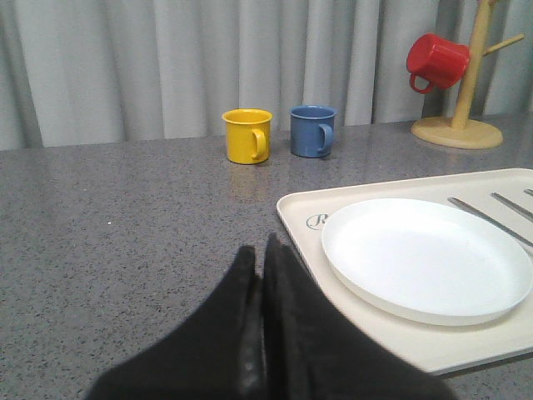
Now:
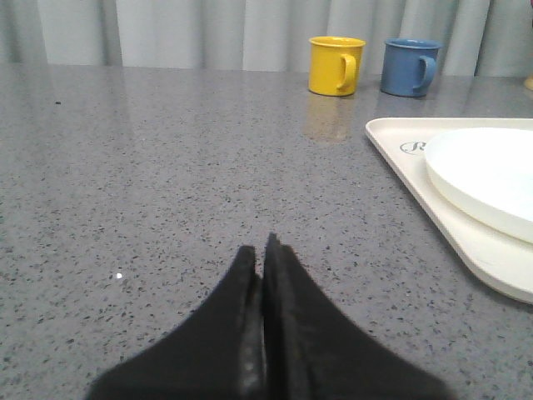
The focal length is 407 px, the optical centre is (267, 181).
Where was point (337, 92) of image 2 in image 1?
[253, 160]
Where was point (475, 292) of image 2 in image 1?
hidden
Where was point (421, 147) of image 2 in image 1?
[323, 221]
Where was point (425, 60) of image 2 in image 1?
[324, 128]
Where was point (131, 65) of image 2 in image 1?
[52, 144]
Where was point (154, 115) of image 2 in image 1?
[82, 212]
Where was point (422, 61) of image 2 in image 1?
[321, 129]
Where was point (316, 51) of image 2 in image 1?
[229, 126]
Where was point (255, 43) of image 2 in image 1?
[174, 114]
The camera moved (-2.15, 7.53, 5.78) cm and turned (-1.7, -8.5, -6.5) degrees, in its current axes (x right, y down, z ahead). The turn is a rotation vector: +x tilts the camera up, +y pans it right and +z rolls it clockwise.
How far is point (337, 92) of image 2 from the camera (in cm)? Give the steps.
Match in image 1: (253, 160)
Lens distortion: small
With the camera's turn undone = (253, 160) rotated by (1.7, 8.5, 6.5) degrees = (317, 150)
Disparity in y = 150 - 92 = 58 px
Pixels from centre = 150 - 181 = -31 px
Depth = (focal length * move down - pixels from centre * move ahead) / disparity = (407 * 7.53 - (-31) * 5.78) / 58 = (3064.71 - (-179.18)) / 58 = 3243.89 / 58 = 55.9 cm
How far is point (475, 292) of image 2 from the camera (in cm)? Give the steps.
Match in image 1: hidden, so can't triangulate
Depth by eye: about 21.7 cm
